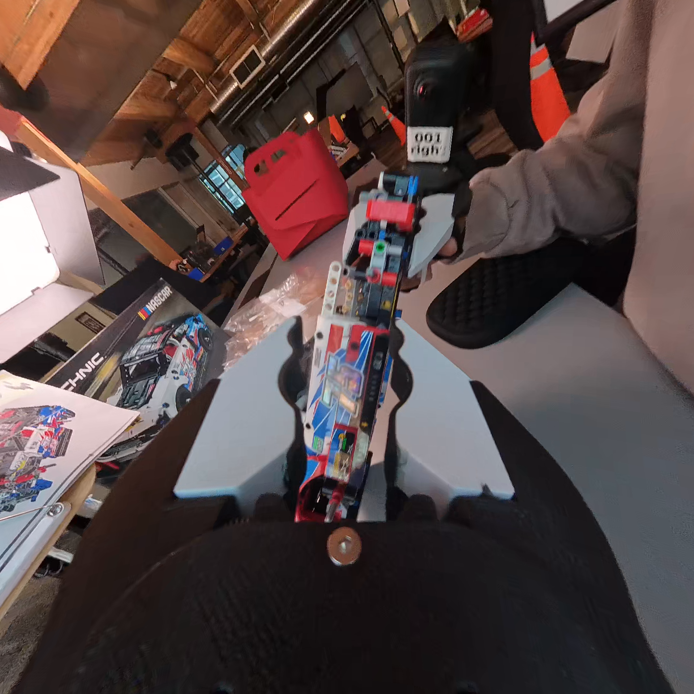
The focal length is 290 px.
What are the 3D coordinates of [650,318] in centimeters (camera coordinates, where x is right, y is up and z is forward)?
(22.9, 2.1, 22.0)

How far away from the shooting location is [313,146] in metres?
0.877

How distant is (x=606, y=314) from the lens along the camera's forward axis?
0.270 meters

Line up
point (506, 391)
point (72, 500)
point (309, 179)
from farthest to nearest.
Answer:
point (309, 179) > point (72, 500) > point (506, 391)

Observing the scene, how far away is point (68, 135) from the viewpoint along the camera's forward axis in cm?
319.9

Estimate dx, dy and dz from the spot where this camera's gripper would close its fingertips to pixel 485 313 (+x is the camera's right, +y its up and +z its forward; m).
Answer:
(0.159, 0.024, 0.181)

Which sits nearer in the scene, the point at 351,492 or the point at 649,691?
the point at 649,691

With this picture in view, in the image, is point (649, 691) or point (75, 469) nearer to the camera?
point (649, 691)

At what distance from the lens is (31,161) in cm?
37.5

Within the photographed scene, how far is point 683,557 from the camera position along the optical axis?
15.7cm

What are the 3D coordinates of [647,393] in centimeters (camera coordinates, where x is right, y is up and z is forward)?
(22.0, -3.4, 21.3)

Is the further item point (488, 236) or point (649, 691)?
point (488, 236)

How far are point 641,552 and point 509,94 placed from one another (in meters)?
1.273

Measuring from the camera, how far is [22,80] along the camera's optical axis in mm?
2822

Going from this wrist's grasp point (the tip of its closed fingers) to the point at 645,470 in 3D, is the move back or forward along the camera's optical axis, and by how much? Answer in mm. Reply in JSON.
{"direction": "forward", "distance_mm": 35}

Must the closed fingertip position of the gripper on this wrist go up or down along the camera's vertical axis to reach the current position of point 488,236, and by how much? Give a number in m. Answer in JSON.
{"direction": "up", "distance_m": 0.105}

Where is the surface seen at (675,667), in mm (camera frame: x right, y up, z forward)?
(155, -151, 138)

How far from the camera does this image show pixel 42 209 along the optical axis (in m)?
0.451

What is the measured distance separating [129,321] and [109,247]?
568.7 centimetres

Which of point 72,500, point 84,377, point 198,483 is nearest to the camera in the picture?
point 198,483

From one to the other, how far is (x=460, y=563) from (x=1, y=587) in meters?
0.434

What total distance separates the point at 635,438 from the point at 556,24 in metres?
0.706

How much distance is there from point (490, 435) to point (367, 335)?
10.0cm

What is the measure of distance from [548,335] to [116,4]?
4.626 m

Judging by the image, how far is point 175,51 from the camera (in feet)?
14.257

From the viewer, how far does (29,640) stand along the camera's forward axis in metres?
1.781

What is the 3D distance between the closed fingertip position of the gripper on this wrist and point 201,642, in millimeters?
127
